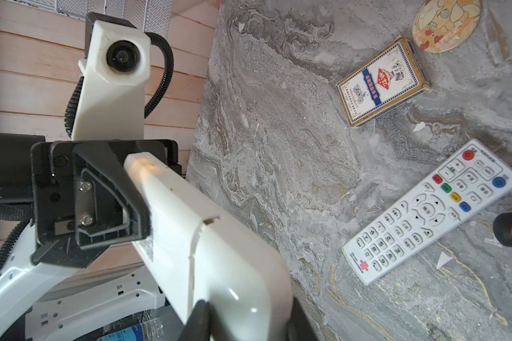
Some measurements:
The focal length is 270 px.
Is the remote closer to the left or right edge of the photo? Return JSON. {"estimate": "right"}
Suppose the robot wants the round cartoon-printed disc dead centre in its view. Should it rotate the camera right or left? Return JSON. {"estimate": "right"}
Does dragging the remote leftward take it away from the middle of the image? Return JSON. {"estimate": "no"}
